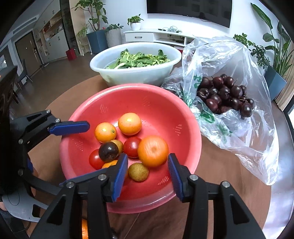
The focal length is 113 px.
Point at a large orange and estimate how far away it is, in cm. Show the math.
Position in the image: (153, 151)
Opposite edges: (144, 137), (161, 164)
Apparent size = sqrt((161 - 144)^2 + (164 - 137)^2) = 32 px
Actual size ≈ 3.9 cm
Depth = focal length * actual size / apparent size = 113 * 3.9 / 32 = 13.8 cm
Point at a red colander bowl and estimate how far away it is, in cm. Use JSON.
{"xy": [128, 88], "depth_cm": 18.9}
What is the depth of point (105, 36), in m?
1.560
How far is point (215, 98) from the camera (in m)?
0.194
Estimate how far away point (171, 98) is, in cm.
17.1
